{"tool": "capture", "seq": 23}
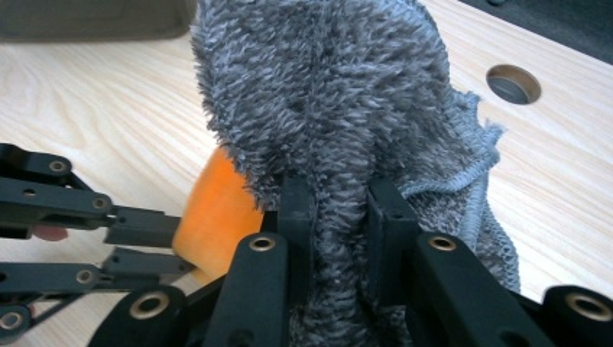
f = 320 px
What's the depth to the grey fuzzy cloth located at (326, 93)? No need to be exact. 3 inches
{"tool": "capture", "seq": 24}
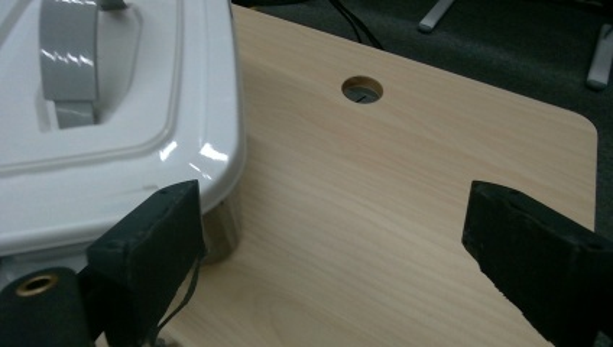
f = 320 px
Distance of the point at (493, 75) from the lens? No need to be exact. 54 inches
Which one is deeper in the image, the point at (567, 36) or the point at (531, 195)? the point at (567, 36)
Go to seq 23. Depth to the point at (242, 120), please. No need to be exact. 3 inches
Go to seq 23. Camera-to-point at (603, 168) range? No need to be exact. 10 inches
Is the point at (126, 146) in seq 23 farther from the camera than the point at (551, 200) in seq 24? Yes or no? no
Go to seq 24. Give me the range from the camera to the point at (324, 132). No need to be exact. 13 inches
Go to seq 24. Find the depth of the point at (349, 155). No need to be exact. 13 inches
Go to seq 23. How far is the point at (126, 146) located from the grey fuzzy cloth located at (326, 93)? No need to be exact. 9 inches
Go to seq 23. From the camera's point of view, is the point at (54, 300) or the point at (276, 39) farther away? the point at (54, 300)
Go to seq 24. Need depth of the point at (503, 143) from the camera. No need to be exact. 13 inches
